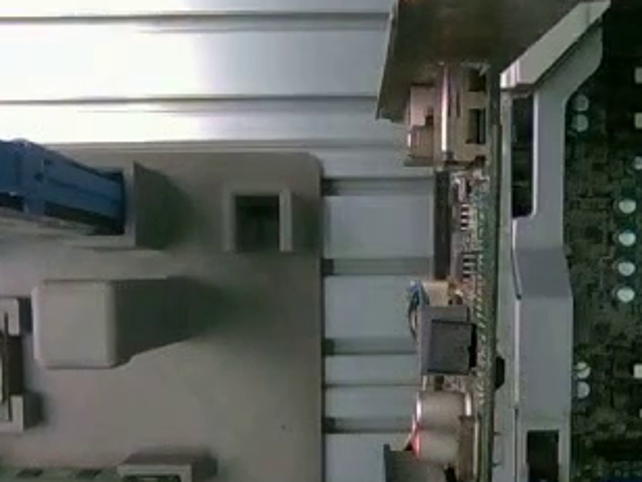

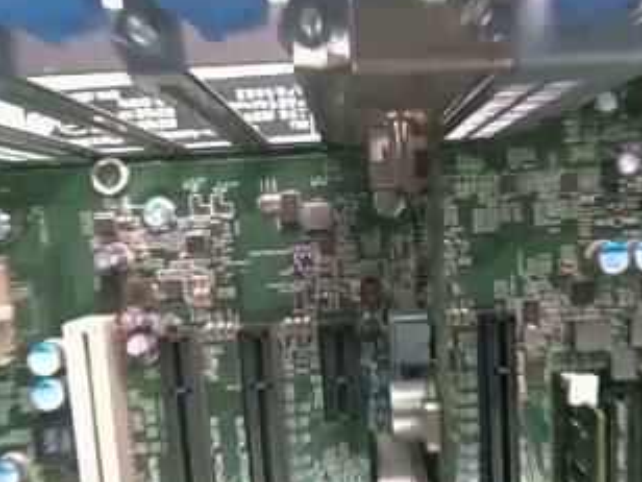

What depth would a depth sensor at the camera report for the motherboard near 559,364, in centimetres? 21.1 cm.
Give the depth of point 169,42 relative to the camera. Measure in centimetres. 10.5 cm.
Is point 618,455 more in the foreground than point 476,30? No.
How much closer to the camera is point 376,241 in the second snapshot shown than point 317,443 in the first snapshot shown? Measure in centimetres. 19.1 cm.
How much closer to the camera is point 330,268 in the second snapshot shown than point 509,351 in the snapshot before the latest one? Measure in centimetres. 3.2 cm.
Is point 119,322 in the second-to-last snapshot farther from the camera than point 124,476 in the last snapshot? Yes.
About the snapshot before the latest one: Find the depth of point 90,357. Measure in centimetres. 27.1 cm.
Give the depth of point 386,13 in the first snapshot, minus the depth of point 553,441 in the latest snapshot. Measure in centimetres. 20.3 cm.
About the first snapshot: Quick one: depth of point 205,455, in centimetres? 40.8 cm.
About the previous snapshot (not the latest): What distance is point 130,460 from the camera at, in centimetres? 40.0 cm.
